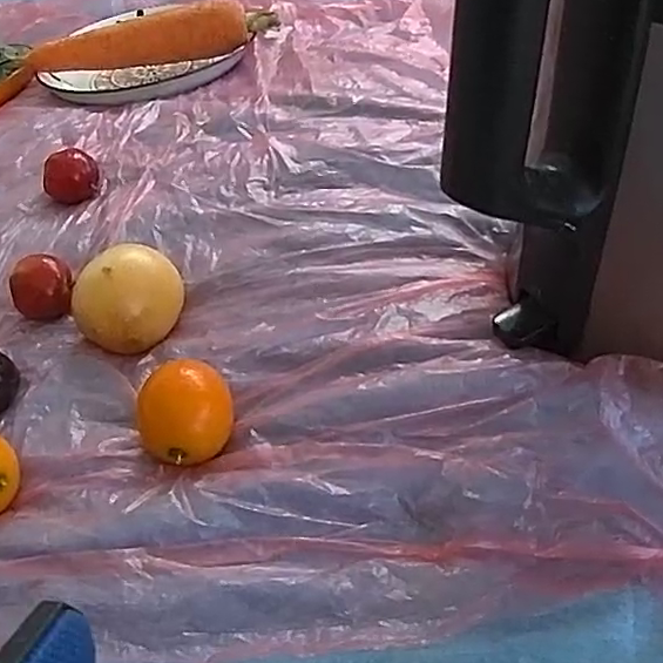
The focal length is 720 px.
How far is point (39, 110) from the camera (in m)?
0.47
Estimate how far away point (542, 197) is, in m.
0.24
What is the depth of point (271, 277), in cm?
33.7
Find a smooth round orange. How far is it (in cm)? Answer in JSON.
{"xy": [183, 408], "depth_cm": 26.4}
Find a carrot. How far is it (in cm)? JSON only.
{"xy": [176, 33], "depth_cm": 50.2}
